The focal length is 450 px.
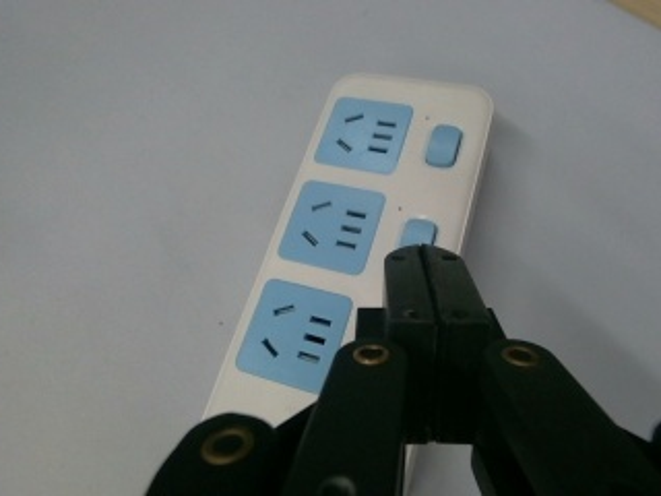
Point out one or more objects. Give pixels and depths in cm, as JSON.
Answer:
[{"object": "blue switch", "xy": [441, 145], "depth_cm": 16.9}, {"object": "power strip", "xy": [350, 238], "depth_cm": 16.1}]

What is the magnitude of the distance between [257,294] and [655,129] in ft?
0.599

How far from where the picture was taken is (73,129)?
10.47 inches

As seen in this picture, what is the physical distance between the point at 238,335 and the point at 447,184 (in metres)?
0.093

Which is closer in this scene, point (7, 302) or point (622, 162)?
point (622, 162)

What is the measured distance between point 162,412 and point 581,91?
0.758 ft

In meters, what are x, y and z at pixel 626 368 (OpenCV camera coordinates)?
(0.106, 0.043, 0.151)

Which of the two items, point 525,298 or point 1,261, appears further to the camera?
point 1,261

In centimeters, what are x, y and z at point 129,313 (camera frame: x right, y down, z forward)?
(-9.0, 2.9, 20.9)

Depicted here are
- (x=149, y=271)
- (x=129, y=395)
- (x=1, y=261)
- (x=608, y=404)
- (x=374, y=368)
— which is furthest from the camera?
(x=1, y=261)

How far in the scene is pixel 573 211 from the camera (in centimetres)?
17.8

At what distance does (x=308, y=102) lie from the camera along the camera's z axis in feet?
0.753

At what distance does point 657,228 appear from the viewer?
6.58 inches

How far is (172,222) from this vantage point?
223 millimetres

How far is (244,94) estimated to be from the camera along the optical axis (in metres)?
0.243

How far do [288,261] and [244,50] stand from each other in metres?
0.151

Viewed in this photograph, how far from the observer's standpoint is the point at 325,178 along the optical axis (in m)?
0.175

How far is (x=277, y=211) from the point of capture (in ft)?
0.684
